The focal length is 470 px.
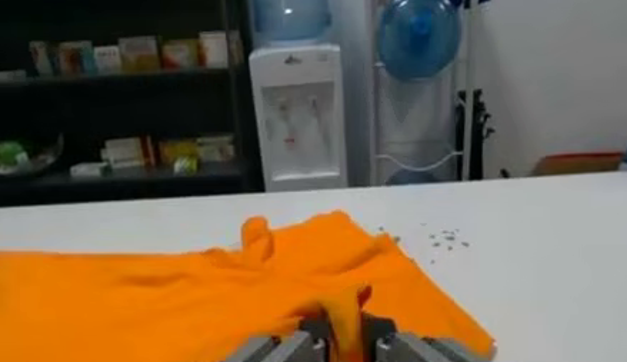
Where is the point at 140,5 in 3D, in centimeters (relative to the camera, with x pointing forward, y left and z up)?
(185.8, 65.7, 66.4)

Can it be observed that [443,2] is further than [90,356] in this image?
Yes

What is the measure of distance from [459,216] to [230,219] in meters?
0.267

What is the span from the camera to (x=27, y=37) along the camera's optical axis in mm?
1914

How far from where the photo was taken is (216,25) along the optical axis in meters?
1.874

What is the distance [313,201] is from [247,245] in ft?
0.472

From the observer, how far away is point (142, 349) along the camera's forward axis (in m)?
0.352

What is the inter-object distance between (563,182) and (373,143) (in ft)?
4.064

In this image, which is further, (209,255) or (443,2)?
(443,2)

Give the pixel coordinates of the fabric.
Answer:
(343, 324)

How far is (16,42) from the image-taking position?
6.299 feet

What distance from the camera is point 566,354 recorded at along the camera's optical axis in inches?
12.36

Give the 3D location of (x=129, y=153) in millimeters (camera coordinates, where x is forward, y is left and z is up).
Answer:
(1903, 732, 105)

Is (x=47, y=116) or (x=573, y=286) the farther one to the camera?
(x=47, y=116)

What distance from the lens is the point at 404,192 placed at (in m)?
0.601

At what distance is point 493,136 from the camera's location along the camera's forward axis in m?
1.934

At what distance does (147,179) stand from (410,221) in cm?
142.8

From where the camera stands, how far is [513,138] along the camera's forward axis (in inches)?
76.04
